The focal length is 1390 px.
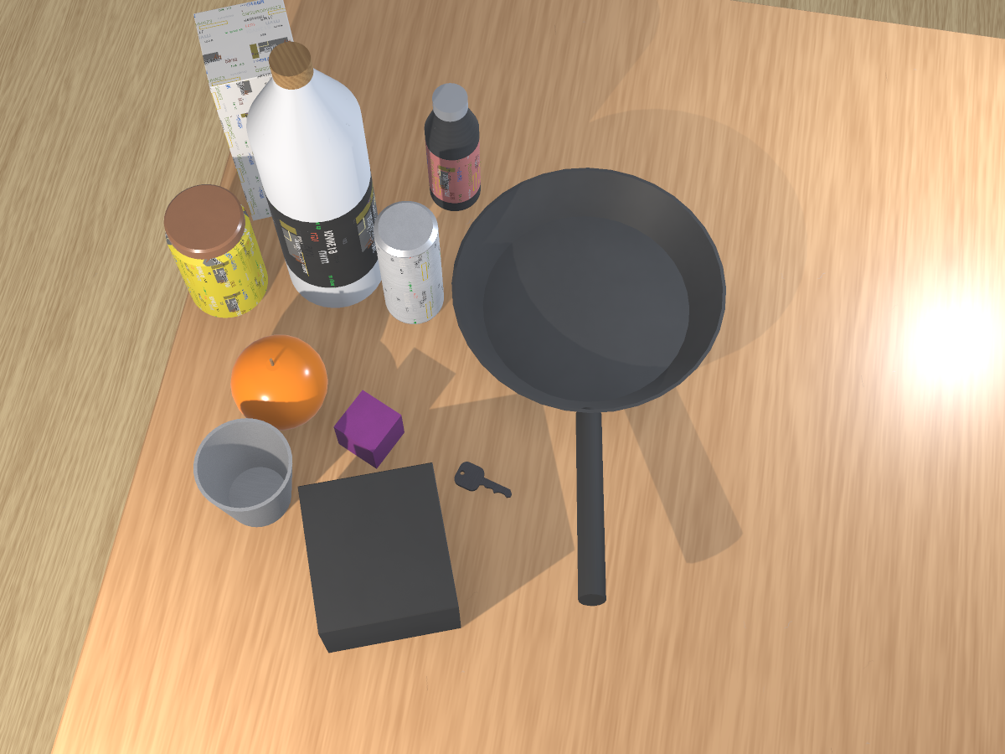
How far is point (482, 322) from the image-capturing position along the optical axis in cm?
124.1

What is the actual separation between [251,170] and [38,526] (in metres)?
0.802

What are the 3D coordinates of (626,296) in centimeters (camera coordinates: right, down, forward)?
(11.2, -7.2, 125.5)

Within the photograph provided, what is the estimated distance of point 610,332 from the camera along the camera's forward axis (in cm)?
124.1

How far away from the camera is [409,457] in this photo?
47.19 inches

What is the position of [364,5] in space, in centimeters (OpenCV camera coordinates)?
(-13.8, -37.1, 138.8)

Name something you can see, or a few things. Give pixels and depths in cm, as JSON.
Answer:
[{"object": "key", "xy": [477, 479], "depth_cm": 118.7}, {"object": "bottle", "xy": [316, 178], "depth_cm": 105.4}]

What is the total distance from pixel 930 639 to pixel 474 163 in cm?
56.1

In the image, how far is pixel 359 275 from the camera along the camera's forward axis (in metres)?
1.215

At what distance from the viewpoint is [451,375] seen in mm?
1229

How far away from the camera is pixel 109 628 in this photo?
3.737ft

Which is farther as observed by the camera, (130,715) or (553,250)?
(553,250)

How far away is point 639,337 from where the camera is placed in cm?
124.0

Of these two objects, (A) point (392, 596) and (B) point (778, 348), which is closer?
(A) point (392, 596)

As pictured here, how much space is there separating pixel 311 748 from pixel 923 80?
84.8 cm

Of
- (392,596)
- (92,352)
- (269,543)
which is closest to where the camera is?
(392,596)

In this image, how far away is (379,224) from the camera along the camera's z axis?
113.6 cm

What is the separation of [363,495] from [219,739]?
22.4 centimetres
